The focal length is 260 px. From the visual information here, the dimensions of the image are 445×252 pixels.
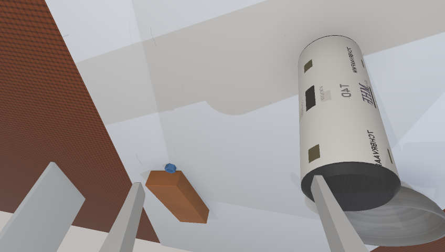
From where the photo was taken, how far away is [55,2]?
0.795 ft

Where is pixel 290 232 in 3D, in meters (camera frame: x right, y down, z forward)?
(0.151, 0.236, 0.569)

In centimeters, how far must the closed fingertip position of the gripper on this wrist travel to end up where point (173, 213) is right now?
41.0

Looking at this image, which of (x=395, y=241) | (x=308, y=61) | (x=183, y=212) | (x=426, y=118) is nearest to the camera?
(x=308, y=61)

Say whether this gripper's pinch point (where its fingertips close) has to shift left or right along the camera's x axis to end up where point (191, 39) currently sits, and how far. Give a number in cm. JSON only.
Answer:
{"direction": "left", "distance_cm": 3.2}

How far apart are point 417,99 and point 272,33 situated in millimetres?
158

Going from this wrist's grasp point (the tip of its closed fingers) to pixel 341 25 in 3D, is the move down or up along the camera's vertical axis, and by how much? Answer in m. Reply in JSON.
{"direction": "up", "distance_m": 0.114}

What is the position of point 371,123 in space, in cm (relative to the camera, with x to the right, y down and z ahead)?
(8.8, -0.2, 15.2)

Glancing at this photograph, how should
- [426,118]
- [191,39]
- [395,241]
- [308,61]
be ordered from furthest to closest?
1. [395,241]
2. [426,118]
3. [191,39]
4. [308,61]

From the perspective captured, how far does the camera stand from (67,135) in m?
2.208

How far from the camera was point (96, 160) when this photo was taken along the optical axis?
97.46 inches

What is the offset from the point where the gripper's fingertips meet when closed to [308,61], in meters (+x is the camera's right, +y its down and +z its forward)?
(0.067, -0.085, 0.068)

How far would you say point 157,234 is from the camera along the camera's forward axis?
75.8 cm

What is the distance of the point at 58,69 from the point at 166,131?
1.618 m

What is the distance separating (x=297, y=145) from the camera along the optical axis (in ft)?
1.099

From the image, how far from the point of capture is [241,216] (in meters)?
0.547

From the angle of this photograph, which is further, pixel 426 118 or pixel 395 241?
pixel 395 241

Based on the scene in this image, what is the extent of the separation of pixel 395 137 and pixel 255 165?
17.9cm

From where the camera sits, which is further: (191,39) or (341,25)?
(191,39)

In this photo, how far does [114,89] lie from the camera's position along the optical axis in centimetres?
31.8

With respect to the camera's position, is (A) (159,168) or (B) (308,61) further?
(A) (159,168)

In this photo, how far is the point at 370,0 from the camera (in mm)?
193

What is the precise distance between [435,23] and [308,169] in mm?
160

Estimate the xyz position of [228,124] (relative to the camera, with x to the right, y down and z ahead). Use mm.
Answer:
(8, -2, 328)

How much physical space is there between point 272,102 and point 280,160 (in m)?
0.114

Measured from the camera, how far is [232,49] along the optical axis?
0.245 meters

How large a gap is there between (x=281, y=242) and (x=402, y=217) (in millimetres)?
304
